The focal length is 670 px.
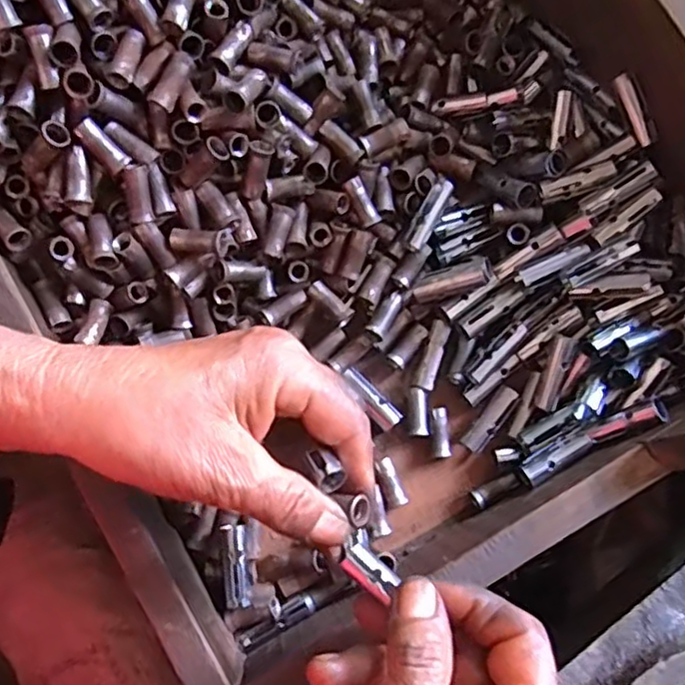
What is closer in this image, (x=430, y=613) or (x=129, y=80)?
(x=430, y=613)

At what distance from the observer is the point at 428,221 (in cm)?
33.3

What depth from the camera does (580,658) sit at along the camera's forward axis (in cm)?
30.0

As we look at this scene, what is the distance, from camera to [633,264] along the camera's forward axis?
0.322m

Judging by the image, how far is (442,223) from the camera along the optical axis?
1.118 feet

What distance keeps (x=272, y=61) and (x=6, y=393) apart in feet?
0.614

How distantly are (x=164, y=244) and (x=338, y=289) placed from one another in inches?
3.44

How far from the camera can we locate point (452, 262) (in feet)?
1.117

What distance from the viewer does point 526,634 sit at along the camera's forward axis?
0.776ft

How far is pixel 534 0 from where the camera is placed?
363 millimetres

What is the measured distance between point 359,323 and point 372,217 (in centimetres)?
5.4

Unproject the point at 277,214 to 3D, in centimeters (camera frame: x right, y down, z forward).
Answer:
(-3.1, -6.2, 32.1)

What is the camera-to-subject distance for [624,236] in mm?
322

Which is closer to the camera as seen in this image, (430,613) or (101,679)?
(430,613)

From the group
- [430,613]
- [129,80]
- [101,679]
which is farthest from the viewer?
[101,679]

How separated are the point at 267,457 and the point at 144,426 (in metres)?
0.045

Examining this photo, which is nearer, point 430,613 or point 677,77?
point 430,613

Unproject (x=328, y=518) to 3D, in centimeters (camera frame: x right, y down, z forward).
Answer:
(-0.5, 6.6, 25.1)

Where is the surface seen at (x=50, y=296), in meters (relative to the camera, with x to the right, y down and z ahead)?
(-0.138, -0.022, 0.318)

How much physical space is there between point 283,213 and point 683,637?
0.264 m

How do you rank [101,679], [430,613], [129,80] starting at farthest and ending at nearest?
[101,679] > [129,80] > [430,613]

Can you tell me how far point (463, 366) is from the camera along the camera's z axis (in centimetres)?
34.3

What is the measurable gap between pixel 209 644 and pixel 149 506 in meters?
0.069
